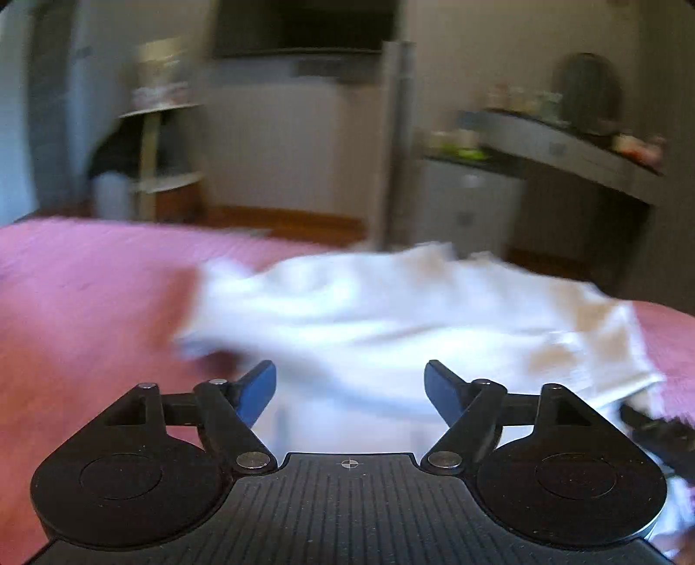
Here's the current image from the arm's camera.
Q1. If I'm looking through this camera, how far away is the garment at <390, 313>?
A1. Its depth is about 0.312 m.

Q2. What distance is the bedspread at <87, 304> from the camera at?
A2. Depth: 0.282 m.

Q3. How far does the camera sit from the point at <494, 117>?
A3. 1.124 m.

Q4. What depth would a depth sensor at the camera report for the point at <458, 445>?
A4. 0.067 m from the camera.

Q5. Could you check if the point at <521, 417> is closer to the camera than 0.2 m?
A5. yes

Q6. Looking at this photo, what's the depth of the point at <174, 113>?
A6. 1.546 m or so.

Q7. Could you work out the distance between the point at <174, 113> and the bedspread at <87, 304>?
A7. About 1.807 m apart.

Q8. Compute the depth of the point at <410, 376> in camera coordinates.
A8. 0.230 m or so.

